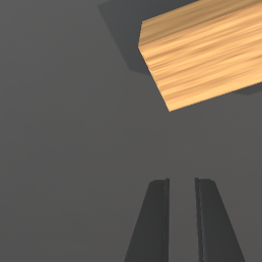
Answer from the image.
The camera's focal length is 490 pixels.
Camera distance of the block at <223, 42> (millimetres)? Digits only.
200
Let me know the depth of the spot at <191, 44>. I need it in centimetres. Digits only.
20.2
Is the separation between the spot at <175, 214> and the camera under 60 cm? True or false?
True
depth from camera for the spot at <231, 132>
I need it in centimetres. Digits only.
26.3
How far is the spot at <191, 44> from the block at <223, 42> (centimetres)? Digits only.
1.4
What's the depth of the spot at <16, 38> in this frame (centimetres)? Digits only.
24.1
